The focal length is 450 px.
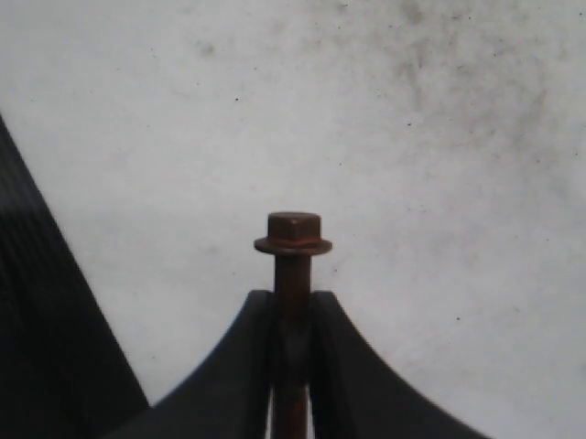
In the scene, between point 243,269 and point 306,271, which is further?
point 243,269

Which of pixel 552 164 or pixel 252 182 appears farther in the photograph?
pixel 552 164

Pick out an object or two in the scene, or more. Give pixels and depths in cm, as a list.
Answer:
- rusty brown metal bolt (293, 236): 10.8 cm

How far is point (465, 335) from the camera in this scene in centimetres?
28.1

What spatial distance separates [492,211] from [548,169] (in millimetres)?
50

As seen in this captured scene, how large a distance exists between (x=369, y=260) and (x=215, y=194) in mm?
102

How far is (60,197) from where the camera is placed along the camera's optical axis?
0.26 meters

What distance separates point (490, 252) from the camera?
288mm

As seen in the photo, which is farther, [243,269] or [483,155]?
[483,155]

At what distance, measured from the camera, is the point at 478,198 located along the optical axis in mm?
289

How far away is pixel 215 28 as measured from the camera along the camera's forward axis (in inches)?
10.78

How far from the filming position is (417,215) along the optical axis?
283 mm

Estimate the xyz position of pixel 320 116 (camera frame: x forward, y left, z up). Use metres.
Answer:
(0.279, -0.016, 0.052)

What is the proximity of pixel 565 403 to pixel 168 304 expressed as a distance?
0.841 feet

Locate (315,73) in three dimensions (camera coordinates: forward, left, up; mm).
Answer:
(281, -13, 79)

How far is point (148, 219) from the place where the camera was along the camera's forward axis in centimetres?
26.1

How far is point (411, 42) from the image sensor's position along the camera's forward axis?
291 millimetres

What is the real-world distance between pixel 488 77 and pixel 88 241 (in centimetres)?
26.9
